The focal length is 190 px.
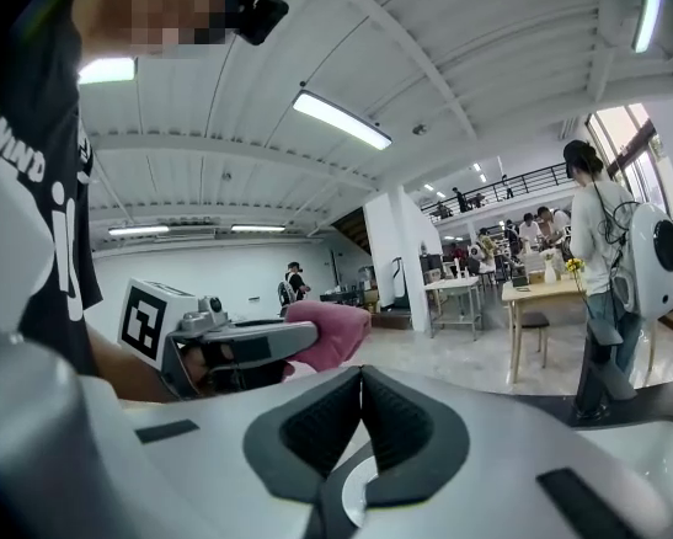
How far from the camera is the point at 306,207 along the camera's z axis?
167.55 inches

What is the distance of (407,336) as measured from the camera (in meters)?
2.761

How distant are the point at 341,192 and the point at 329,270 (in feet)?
8.097

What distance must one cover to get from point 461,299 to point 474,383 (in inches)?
52.42

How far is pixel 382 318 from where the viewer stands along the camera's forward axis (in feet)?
11.756

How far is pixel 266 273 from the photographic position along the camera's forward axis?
4.897m

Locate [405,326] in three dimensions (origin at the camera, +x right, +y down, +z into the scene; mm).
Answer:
(1247, 1051, 3143)

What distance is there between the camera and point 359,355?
2523 mm

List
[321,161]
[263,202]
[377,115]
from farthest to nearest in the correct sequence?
[263,202], [321,161], [377,115]

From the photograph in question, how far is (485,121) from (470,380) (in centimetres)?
327.0

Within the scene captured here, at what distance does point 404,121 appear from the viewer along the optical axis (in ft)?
6.202

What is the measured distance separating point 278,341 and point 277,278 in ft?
16.741

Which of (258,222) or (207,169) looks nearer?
(207,169)

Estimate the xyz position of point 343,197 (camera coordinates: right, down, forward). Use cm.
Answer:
(14.3, -160.2, 399.4)

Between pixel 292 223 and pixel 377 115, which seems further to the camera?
pixel 292 223

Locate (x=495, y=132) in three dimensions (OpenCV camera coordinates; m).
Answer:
(2.102, -1.943, 1.667)

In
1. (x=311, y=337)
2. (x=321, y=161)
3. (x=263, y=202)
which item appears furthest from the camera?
(x=263, y=202)

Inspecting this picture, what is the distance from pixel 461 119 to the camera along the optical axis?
1580mm

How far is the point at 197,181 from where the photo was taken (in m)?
2.397

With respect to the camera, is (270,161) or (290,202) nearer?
(270,161)

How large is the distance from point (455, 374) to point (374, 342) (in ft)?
5.155

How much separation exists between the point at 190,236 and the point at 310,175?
3043 millimetres

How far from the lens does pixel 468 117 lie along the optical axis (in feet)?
5.547
